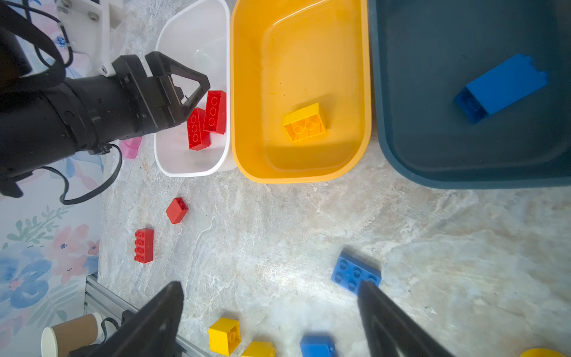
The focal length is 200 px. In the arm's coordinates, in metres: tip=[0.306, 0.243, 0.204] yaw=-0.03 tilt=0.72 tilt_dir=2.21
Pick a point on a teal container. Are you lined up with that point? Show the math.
Teal container: at (463, 182)
Going straight down, the gripper lands at: (338, 230)
Offset right in the image ≈ 0.107 m
Offset up in the image ≈ 0.051 m
Image right, in the arm's axes = (cos(yaw), sin(yaw)) = (cos(-0.03), sin(-0.03)) = (1.000, -0.030)
Image up, in the arm's axes = (-sin(yaw), cos(yaw)) = (0.030, 1.000)
Move = offset right × image right + offset up × image up = 0.107 × (1.000, -0.030) + 0.051 × (0.030, 1.000) = (0.109, 0.048) m
Target = tip + move = (0.306, 0.243) + (0.109, 0.048) = (0.415, 0.291) m
Distance to move = √(0.109² + 0.048²) = 0.119 m
Lined up (within 0.02 m)? 0.119 ≥ 0.02, so no
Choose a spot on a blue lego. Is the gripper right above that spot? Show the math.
Blue lego: at (500, 88)
Going straight down, the gripper lands at: (338, 230)
Offset right in the image ≈ 0.142 m
Offset up in the image ≈ 0.126 m
Image right, in the arm's axes = (cos(yaw), sin(yaw)) = (cos(-0.03), sin(-0.03)) = (1.000, -0.030)
Image up, in the arm's axes = (-sin(yaw), cos(yaw)) = (0.030, 1.000)
Move = offset right × image right + offset up × image up = 0.142 × (1.000, -0.030) + 0.126 × (0.030, 1.000) = (0.146, 0.122) m
Target = tip + move = (0.306, 0.243) + (0.146, 0.122) = (0.452, 0.365) m
Distance to move = √(0.146² + 0.122²) = 0.190 m
Lined up (within 0.02 m)? 0.190 ≥ 0.02, so no
